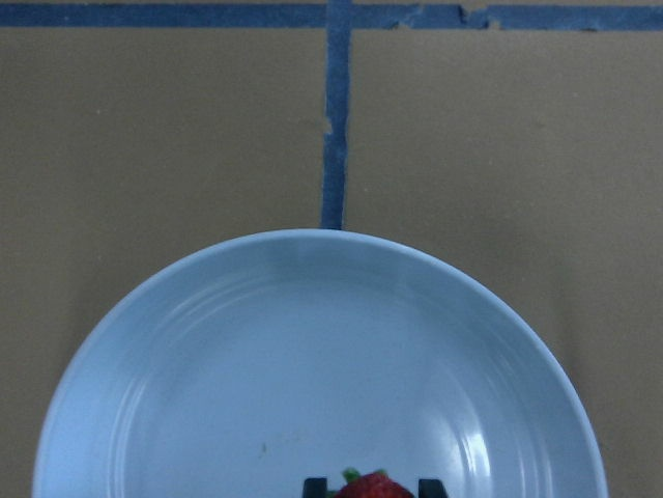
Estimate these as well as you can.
Report the depth value at the point at (191, 442). Give it in cm. A rough figure will do. Leave out the unit. Answer: 19
Does the plate located at (260, 362) sit beyond the 8.7 cm mark from the camera? Answer: Yes.
What's the camera depth reading for the point at (240, 437) (cm)? A rough figure will do. Leave out the unit. Answer: 19
For this image, determine the depth of the point at (622, 27). Give it in cm. A rough figure will do. Leave out the unit. Answer: 18
What is the true 3D distance from the point at (240, 437) to the point at (17, 419) (cm)? A rough figure will do. Leave out the unit. Answer: 9
How far away does the point at (430, 218) sit from the point where this was shot (cm)? A rough figure will do. Leave out the unit. Answer: 19
Roughly how far is the point at (191, 442) from the plate located at (260, 362) in the actual scene (cm)? A rough figure will do. Leave out the unit. Answer: 4
